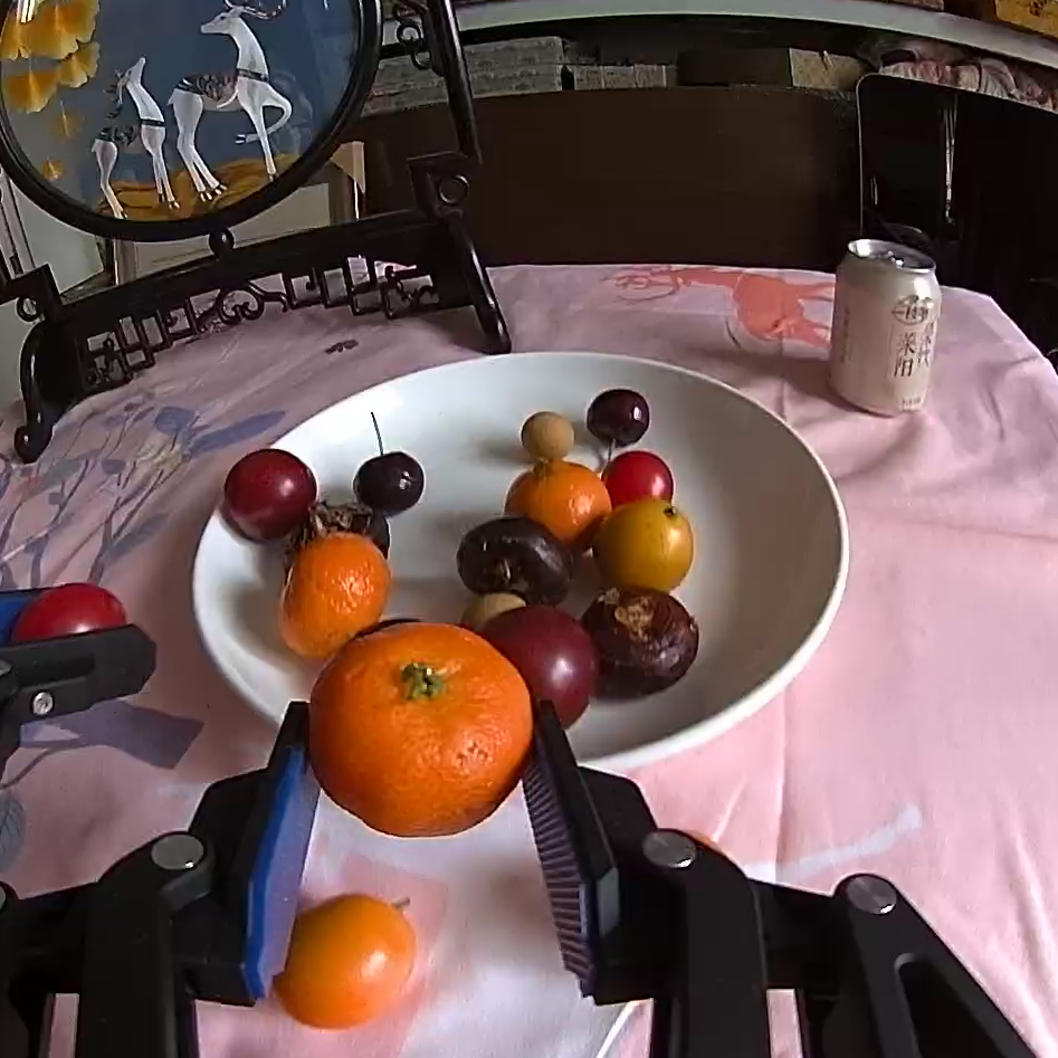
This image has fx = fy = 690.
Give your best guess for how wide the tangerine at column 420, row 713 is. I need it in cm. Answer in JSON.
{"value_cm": 3.5}
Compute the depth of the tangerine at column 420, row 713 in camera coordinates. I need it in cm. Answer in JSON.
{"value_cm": 10.1}
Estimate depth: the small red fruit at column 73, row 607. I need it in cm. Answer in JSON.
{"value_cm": 15.9}
